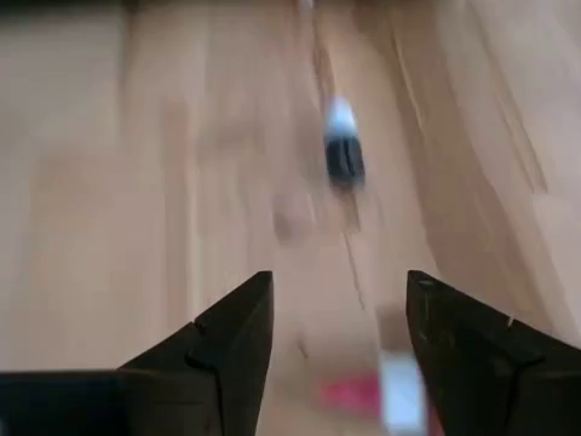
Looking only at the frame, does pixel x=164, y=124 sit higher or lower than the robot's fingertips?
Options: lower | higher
higher

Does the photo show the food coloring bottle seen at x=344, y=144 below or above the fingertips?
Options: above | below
above

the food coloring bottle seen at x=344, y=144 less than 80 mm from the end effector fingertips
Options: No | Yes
No

